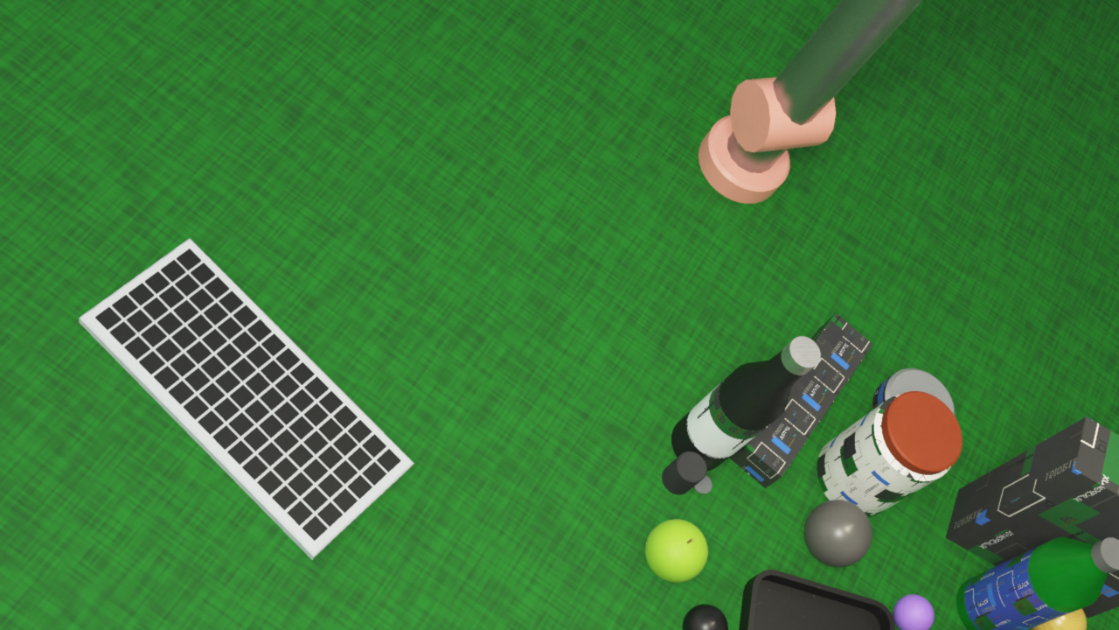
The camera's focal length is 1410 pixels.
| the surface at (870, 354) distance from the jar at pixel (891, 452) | 0.7 ft |
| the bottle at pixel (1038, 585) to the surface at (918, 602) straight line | 0.4 ft |
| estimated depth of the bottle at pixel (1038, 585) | 4.4 ft |
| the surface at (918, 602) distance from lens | 4.6 ft |
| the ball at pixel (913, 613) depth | 4.5 ft |
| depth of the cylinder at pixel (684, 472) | 4.5 ft |
